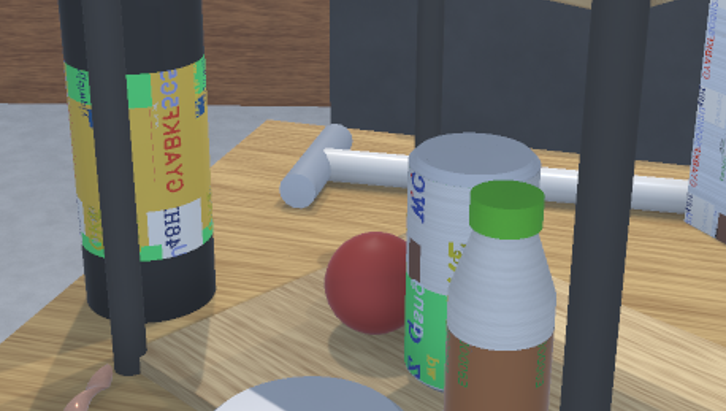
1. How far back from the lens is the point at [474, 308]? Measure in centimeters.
Around 44.1 cm.
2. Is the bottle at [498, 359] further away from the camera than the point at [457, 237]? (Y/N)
N
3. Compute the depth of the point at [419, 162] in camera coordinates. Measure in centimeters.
About 53.6 cm.
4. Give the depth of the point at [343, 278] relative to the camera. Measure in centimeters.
Depth: 59.9 cm.
